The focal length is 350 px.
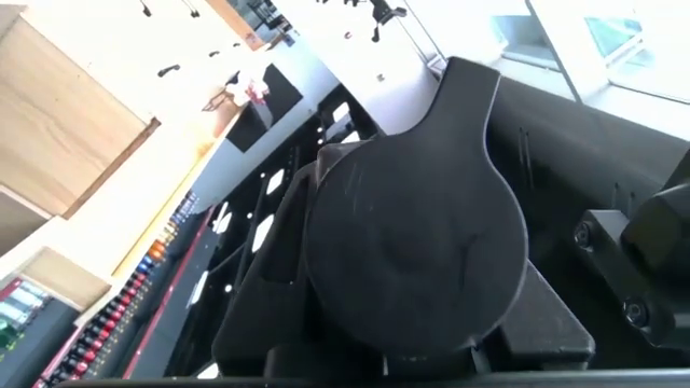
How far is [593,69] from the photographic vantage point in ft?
8.116

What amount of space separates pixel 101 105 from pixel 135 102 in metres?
0.060

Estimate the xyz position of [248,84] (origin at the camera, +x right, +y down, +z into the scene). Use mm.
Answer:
(-430, -489, 1609)

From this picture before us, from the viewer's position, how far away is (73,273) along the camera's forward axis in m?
0.808

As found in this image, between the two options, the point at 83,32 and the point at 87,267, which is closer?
the point at 83,32

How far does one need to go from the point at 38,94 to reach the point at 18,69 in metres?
0.045

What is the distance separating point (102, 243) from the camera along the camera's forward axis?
0.907 m

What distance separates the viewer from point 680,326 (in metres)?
0.183

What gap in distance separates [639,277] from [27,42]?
0.856 metres

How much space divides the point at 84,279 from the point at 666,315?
3.311 ft

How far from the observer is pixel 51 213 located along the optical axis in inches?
27.38

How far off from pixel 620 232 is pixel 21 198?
37.04 inches

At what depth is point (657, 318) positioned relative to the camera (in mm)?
191

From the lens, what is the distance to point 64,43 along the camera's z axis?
0.598 m

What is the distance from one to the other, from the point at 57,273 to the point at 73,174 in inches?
10.93

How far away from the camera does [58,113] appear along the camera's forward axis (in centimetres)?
64.3

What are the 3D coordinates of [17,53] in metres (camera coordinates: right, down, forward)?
(-0.550, -0.234, 0.595)

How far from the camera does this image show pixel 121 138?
67.1 cm

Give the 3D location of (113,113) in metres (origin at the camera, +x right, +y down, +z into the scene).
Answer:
(-0.425, -0.145, 0.651)
